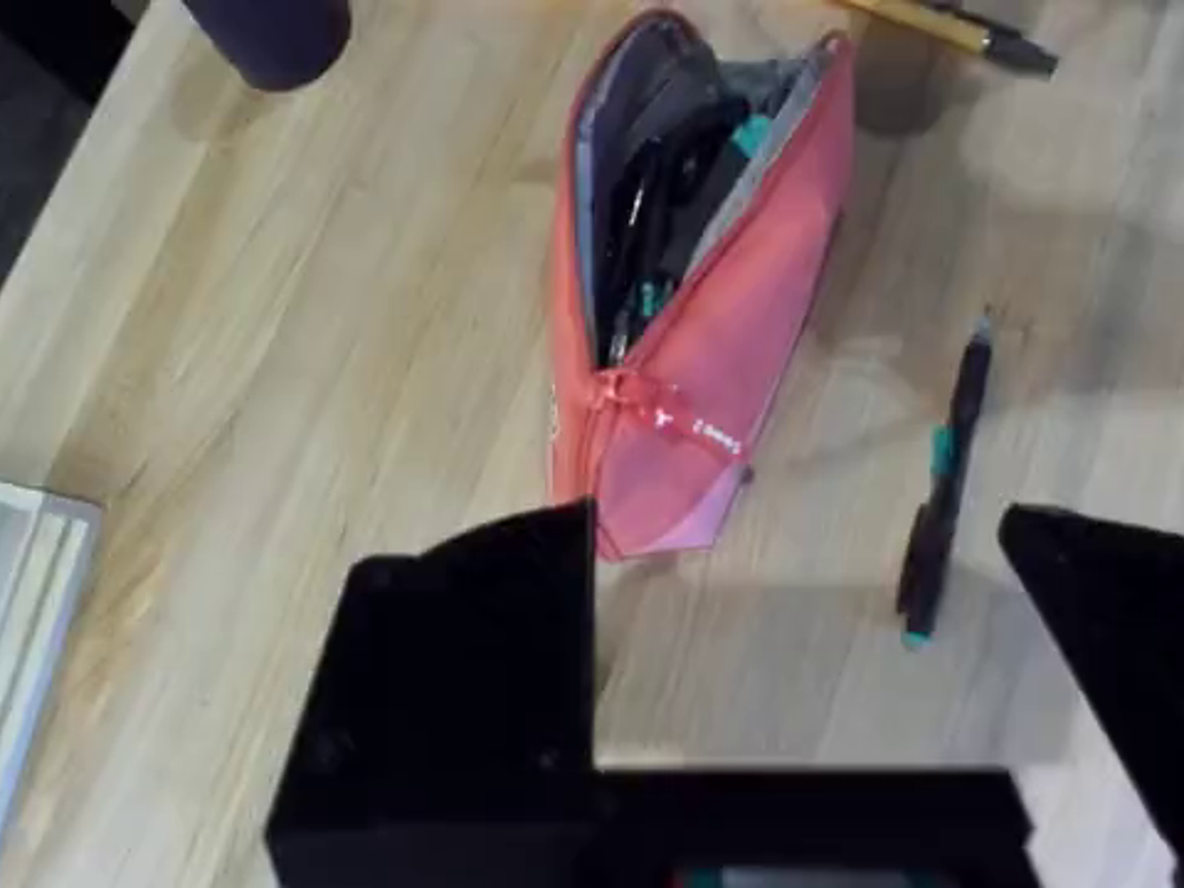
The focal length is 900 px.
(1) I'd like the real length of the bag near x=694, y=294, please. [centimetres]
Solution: 22.1 centimeters
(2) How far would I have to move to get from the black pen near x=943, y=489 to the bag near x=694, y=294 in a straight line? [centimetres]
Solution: 13.8 centimeters
